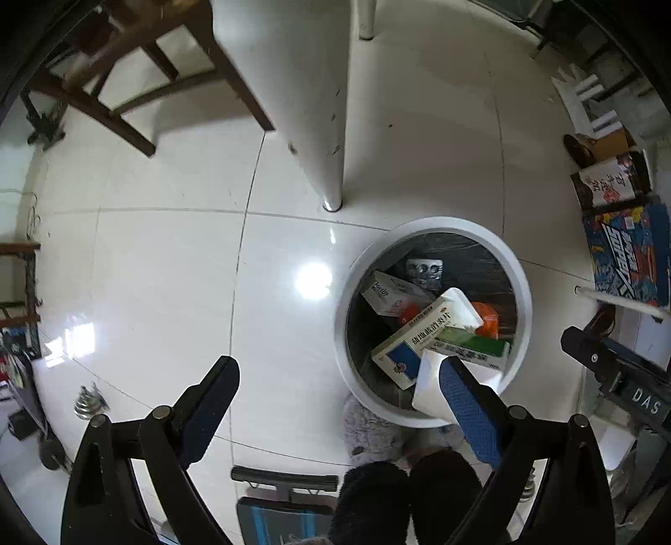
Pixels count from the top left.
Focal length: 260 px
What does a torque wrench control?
How tightly a bolt is turned

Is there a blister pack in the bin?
Yes, a silver one.

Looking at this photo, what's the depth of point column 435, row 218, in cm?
26.0 cm.

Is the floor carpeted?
No, the floor is covered in shiny, pale tiles.

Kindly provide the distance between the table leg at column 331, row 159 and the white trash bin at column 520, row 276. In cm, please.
26.0 cm.

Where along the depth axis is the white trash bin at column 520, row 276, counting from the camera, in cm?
25.6 cm.

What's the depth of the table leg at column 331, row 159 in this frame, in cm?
24.5 cm.

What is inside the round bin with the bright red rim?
The bin's rim is white, not red, and it holds small boxes and other packaging.

